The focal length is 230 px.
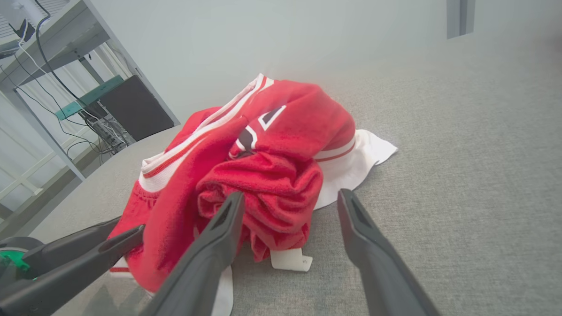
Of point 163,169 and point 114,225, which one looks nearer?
point 163,169

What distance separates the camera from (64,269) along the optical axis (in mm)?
126

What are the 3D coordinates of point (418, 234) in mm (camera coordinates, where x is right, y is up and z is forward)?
(88, -49, 142)

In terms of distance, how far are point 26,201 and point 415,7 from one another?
8.621ft

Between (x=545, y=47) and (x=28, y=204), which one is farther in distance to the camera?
(x=28, y=204)

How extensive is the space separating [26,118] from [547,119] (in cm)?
188.5

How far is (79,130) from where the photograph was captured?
206.5cm

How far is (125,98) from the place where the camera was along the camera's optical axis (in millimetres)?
1520

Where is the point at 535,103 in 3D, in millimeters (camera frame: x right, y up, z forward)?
(209, 46, 181)

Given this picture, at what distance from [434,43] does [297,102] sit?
13.44 inches

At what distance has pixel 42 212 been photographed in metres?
1.70

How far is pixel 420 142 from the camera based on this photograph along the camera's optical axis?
7.66 inches

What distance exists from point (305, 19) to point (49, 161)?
2412mm

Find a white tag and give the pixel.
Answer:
(290, 259)

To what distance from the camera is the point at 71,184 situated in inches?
75.18

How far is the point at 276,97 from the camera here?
137 mm

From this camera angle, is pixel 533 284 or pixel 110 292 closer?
pixel 533 284

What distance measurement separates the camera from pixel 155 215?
0.12 metres
